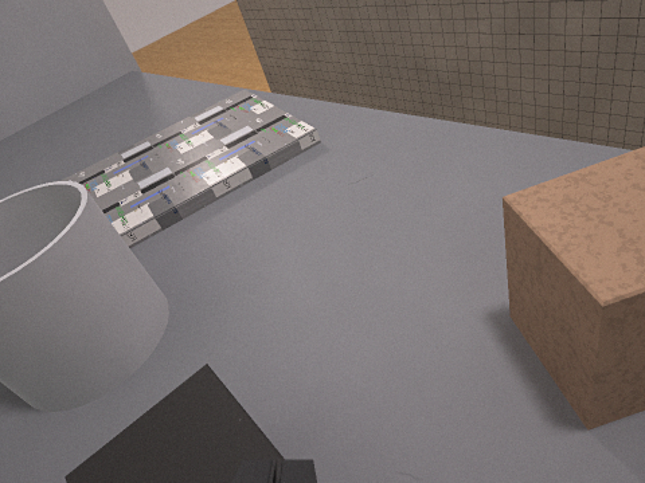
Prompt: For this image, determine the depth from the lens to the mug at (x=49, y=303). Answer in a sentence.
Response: The mug at (x=49, y=303) lies at roughly 21.3 centimetres from the camera.

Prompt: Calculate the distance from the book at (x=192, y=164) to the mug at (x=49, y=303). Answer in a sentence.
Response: The distance from the book at (x=192, y=164) to the mug at (x=49, y=303) is 20.3 centimetres.

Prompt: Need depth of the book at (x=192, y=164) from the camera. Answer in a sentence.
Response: Looking through the camera, the book at (x=192, y=164) is about 39.5 centimetres away.

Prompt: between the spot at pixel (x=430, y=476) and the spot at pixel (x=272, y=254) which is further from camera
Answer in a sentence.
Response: In this photo, of the spot at pixel (x=430, y=476) and the spot at pixel (x=272, y=254), the more distant one is the spot at pixel (x=272, y=254).

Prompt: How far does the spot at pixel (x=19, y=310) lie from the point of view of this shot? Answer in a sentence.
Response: The distance from the camera to the spot at pixel (x=19, y=310) is 20.8 centimetres.

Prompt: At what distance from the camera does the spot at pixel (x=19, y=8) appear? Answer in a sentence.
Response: The spot at pixel (x=19, y=8) is at a depth of 62.0 centimetres.

